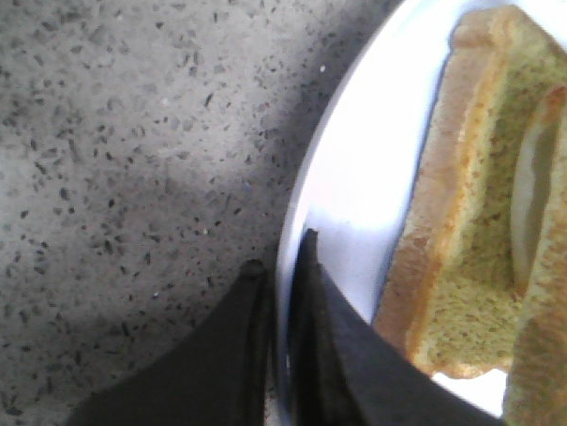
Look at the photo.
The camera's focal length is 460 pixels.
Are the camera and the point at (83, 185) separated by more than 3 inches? yes
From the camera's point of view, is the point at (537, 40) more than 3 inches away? yes
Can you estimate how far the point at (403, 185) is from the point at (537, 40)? It's about 2.4 inches.
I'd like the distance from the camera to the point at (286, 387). It's roughly 4.5 inches from the lens.
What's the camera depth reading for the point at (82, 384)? The depth is 4.7 inches.
